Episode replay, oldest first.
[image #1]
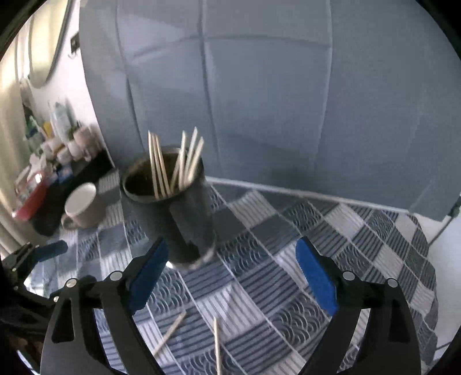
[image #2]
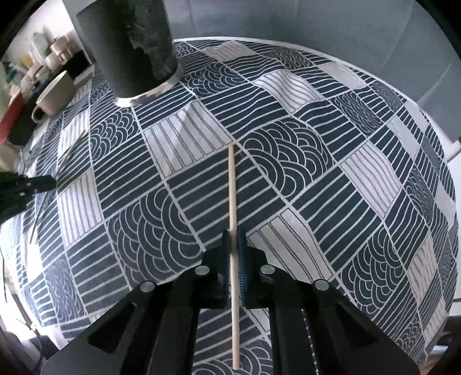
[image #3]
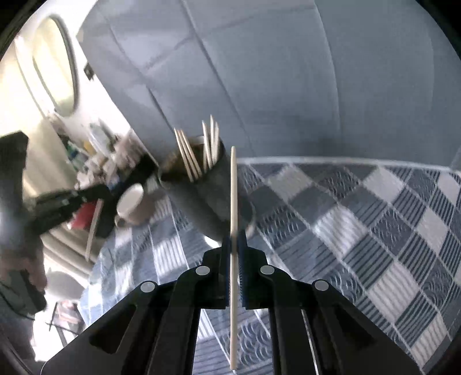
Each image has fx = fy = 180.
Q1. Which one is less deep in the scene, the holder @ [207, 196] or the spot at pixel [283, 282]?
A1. spot at pixel [283, 282]

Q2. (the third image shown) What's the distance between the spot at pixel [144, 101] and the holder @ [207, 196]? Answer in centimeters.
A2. 36.4

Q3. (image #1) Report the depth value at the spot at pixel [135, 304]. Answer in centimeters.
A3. 6.0

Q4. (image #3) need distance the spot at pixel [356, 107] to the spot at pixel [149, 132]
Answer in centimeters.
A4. 53.7

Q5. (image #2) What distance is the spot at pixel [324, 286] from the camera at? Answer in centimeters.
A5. 6.4

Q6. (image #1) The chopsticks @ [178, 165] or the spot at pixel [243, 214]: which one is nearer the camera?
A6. chopsticks @ [178, 165]

